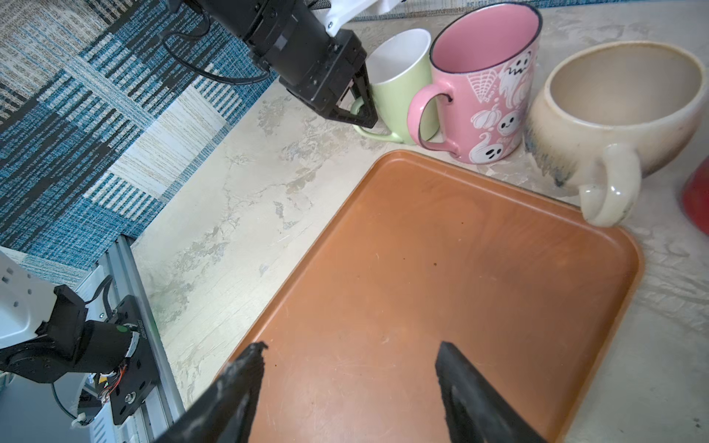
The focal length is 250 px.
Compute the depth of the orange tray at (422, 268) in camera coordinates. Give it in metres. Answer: 0.261 m
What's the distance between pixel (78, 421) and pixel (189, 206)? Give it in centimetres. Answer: 34.9 cm
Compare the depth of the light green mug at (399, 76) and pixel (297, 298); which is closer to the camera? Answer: the light green mug at (399, 76)
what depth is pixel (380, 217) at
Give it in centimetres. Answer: 31.1 cm
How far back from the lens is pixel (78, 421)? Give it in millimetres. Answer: 367 mm
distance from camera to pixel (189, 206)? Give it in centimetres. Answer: 52.4 cm
